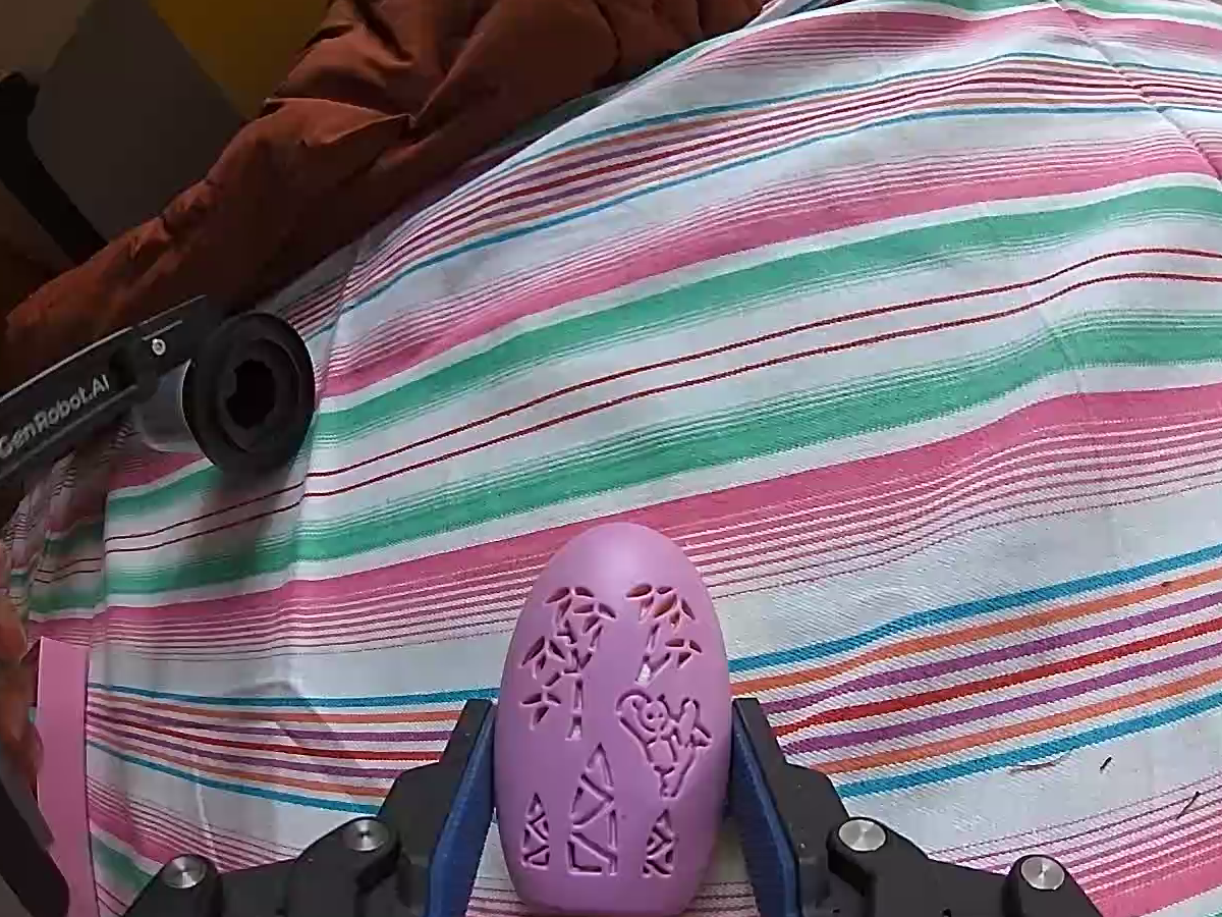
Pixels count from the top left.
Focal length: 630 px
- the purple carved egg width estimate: 4.0 centimetres.
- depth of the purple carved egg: 10.1 centimetres.
